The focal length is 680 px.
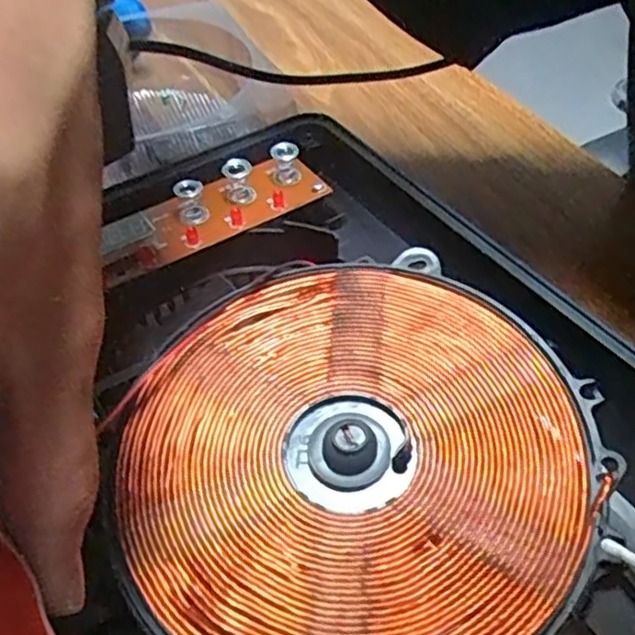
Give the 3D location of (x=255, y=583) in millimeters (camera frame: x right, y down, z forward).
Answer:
(-18, 79, 196)

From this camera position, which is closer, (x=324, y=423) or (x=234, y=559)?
(x=234, y=559)

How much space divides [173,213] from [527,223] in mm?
200

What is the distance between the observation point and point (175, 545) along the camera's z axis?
20.1 centimetres

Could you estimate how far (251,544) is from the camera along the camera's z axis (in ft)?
0.666

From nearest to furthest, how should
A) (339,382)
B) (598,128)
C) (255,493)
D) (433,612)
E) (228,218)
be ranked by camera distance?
1. (433,612)
2. (255,493)
3. (339,382)
4. (228,218)
5. (598,128)

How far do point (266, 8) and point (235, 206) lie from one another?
0.330m

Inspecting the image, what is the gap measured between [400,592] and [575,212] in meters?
0.264

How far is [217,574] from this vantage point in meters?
0.197

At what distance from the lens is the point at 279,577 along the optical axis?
0.647 ft

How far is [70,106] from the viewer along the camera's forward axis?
0.111m

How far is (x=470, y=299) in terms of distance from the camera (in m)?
0.251

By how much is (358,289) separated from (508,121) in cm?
25.3

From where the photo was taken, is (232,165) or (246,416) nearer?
(246,416)

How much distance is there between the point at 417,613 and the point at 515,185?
0.289 m

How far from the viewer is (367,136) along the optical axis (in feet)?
1.477

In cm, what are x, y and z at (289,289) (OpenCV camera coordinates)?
(-1.1, -1.0, 26.1)

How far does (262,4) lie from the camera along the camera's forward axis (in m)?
0.579

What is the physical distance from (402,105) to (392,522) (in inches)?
13.49

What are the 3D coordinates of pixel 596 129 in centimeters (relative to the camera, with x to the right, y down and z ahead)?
(23.7, -15.9, 58.4)

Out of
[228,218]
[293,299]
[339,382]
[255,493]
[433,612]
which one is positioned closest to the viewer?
[433,612]

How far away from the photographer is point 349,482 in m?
0.212
